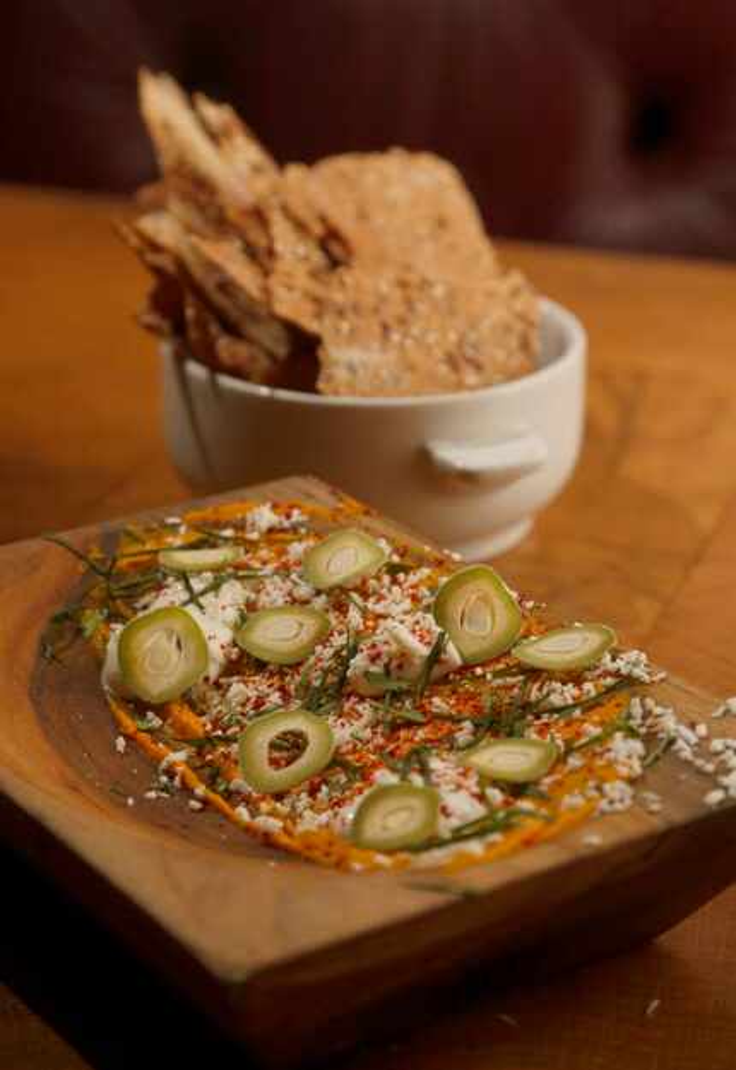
Prompt: what is distance of the spot at pixel 563,791 to the camera
1: 57.6 centimetres
2: 27.5 centimetres
Response: 1: 57.6 centimetres

Prompt: As seen in the photo, which lies farther from the camera: the spot at pixel 617,767 or the bowl handle at 490,457?
1: the spot at pixel 617,767
2: the bowl handle at 490,457
Response: 2: the bowl handle at 490,457

Prompt: Estimate, in the real 3D scene, the distance from the white ceramic bowl at 396,440 to the bowl rim at 415,399.
Response: 1.3 centimetres

